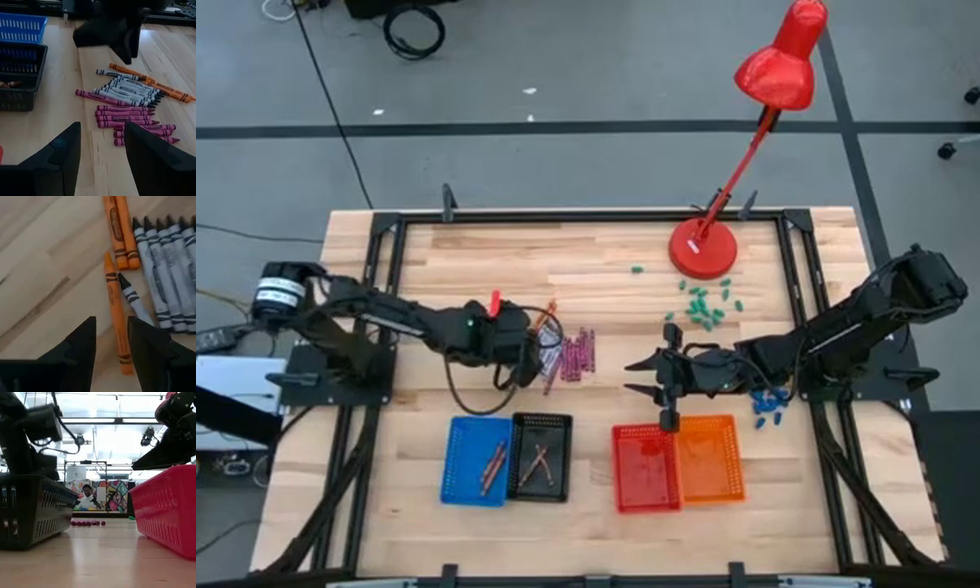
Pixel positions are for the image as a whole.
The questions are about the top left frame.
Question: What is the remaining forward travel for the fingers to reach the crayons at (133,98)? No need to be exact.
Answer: 0.17 metres

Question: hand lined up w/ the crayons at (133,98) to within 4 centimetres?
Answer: no

